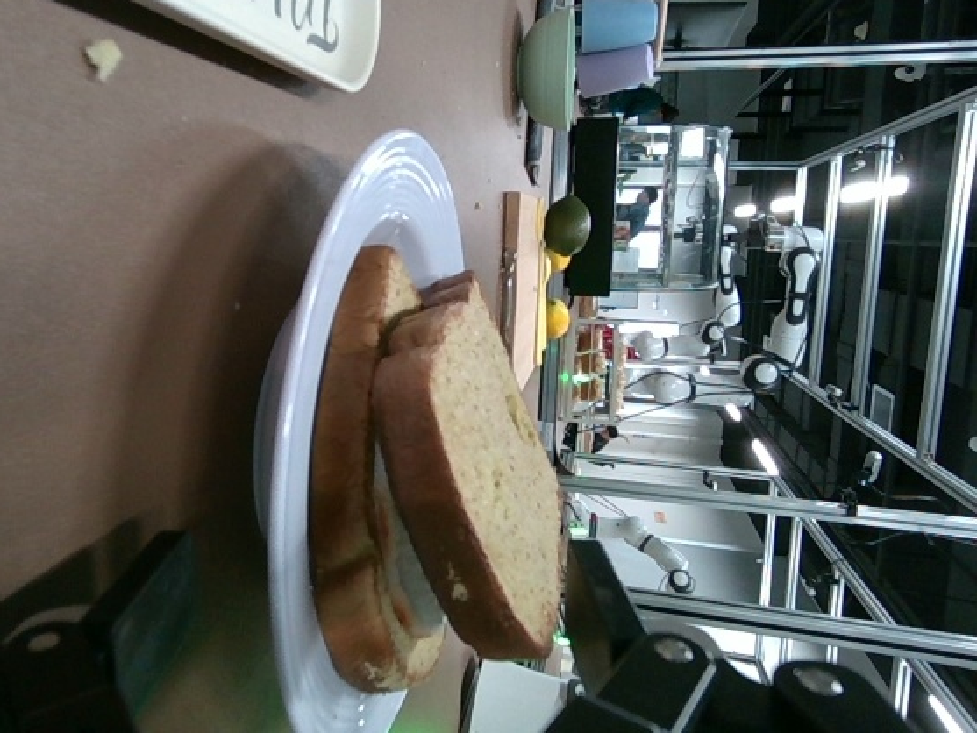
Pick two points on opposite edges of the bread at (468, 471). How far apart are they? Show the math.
True size ≈ 11.1 cm
Endpoints: (407, 317), (541, 656)
Size in the image = √((541 − 407)² + (656 − 317)²) = 365 px
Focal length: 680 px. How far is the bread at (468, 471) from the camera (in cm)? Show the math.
Distance from the camera = focal length × true size / size in the image = 680 × 11.1 / 365 = 20.7 cm
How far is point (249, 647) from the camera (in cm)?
21.5
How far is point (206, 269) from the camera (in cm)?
18.1
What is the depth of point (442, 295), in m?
0.278
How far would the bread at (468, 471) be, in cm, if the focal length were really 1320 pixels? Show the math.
Distance from the camera = focal length × true size / size in the image = 1320 × 11.1 / 365 = 40.1 cm
